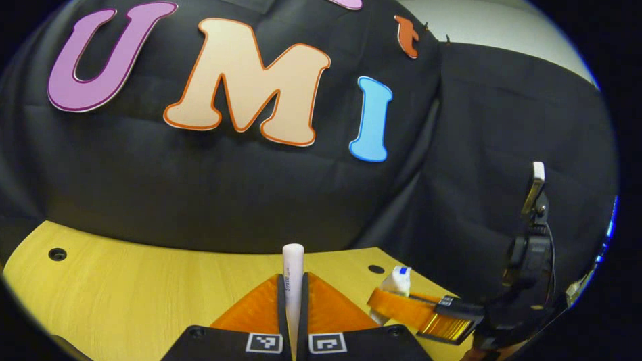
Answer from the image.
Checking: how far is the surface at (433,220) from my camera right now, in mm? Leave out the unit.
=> 737
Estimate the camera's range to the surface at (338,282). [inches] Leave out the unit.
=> 17.9
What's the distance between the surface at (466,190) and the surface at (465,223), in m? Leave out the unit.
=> 0.130
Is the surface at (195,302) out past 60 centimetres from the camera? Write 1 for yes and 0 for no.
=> 0
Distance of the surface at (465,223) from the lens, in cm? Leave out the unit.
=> 62.8
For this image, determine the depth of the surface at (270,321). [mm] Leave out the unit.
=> 76
